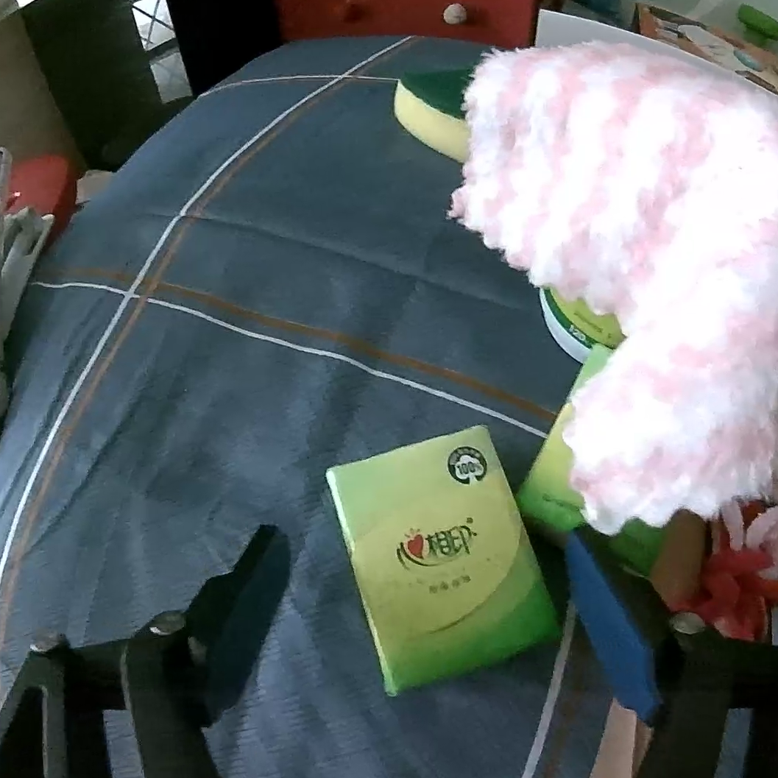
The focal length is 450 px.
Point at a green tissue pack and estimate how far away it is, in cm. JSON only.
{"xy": [447, 571], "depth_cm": 10.7}
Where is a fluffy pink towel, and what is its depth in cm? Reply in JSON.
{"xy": [647, 185], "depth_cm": 8.4}
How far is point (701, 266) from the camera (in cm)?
7.2
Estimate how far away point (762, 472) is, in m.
0.07
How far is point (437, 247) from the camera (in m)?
0.18
